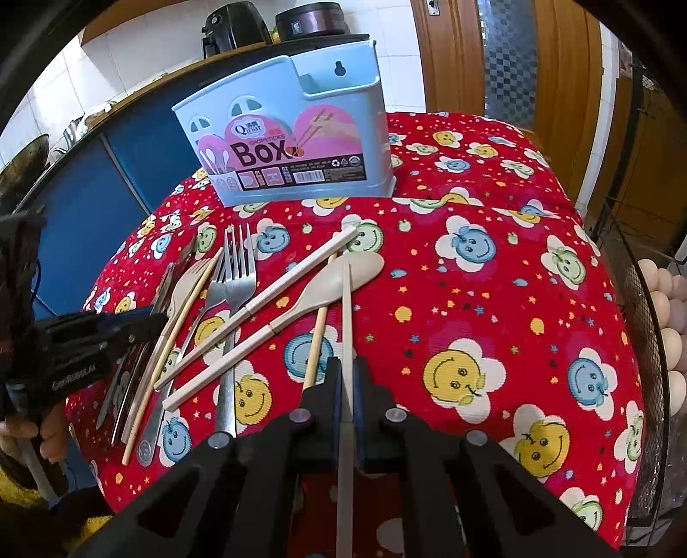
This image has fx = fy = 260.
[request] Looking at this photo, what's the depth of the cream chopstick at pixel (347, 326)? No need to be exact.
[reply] 13 centimeters
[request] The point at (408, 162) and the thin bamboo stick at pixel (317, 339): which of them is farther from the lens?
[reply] the point at (408, 162)
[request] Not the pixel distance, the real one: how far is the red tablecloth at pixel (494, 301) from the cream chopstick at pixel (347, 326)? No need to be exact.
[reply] 8 centimeters
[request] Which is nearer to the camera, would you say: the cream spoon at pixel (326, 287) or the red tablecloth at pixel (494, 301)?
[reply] the red tablecloth
